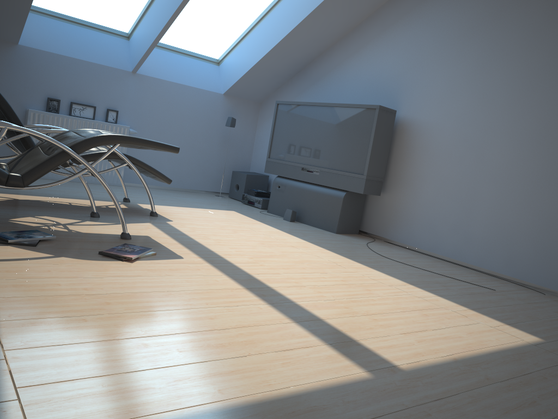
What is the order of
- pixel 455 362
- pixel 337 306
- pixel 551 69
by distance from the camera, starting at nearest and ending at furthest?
pixel 455 362 → pixel 337 306 → pixel 551 69

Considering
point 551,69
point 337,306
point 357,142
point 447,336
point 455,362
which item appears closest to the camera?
point 455,362

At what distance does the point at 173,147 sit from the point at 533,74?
3169mm

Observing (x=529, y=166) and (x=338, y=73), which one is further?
(x=338, y=73)

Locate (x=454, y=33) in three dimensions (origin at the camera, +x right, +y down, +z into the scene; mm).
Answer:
(1774, -1779, 4893)

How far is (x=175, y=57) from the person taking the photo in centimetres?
687

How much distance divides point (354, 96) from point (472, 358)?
430 cm

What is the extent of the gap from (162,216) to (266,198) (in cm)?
230

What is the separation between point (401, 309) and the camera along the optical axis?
9.14 ft

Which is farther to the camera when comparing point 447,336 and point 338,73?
point 338,73

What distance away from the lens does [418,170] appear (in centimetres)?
513

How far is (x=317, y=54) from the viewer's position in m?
6.49

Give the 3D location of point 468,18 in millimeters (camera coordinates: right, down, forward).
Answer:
(1871, -1887, 4775)

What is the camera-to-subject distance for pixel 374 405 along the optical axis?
1.59m

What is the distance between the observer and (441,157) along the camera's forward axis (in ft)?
16.1

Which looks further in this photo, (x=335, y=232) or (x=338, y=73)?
(x=338, y=73)

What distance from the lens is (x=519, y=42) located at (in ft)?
14.3

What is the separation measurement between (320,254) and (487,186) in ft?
5.78

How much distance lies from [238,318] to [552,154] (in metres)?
3.25

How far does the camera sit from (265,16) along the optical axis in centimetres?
641

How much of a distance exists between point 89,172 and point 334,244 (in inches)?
92.6

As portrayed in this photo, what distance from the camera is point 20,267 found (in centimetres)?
240

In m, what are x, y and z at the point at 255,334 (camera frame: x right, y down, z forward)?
(-0.10, 0.52, 2.04)
